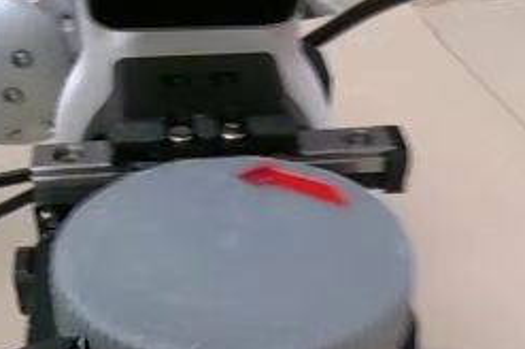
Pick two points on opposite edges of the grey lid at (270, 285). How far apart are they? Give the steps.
Actual size ≈ 4.7 cm
Edge pixels: (52, 285), (411, 285)
Size in the image = 411 - 52 = 359 px
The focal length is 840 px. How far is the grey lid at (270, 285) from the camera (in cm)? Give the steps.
Depth = focal length × actual size / size in the image = 840 × 4.7 / 359 = 11.0 cm
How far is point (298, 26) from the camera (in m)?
0.176
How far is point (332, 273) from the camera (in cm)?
11.1
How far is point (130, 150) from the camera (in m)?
0.161
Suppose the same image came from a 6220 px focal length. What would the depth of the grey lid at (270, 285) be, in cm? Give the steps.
Depth = focal length × actual size / size in the image = 6220 × 4.7 / 359 = 81.4 cm
